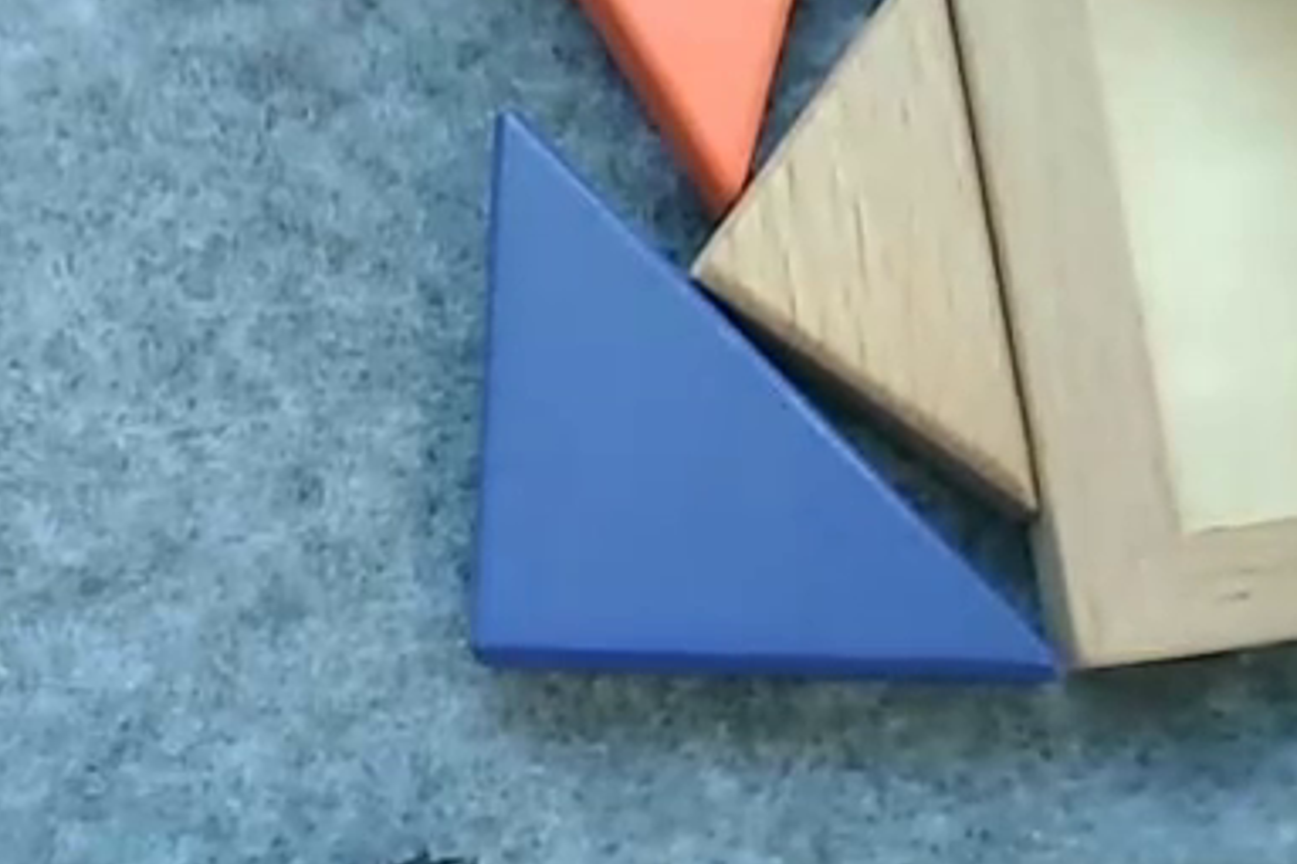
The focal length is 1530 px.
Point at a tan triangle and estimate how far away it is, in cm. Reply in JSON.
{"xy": [851, 252], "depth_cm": 12.0}
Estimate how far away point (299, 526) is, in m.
0.132
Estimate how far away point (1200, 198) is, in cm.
12.1
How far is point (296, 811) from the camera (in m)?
0.132
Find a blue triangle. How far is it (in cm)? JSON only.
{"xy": [678, 523], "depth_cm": 12.0}
